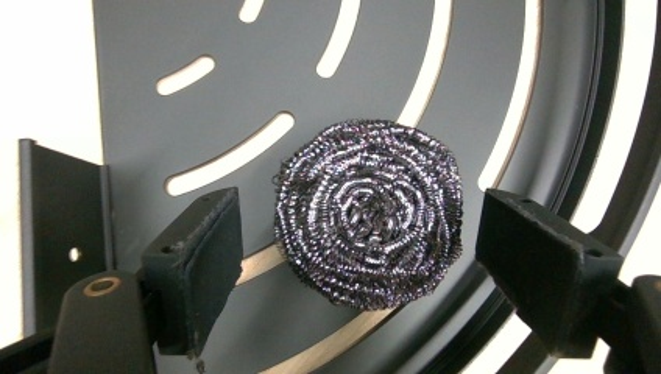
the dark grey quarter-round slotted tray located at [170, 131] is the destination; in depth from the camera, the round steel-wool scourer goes farther
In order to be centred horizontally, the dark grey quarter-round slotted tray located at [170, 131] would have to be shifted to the right.
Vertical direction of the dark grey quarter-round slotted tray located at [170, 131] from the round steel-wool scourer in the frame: up
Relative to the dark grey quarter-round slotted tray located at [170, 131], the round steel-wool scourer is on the right in the image.
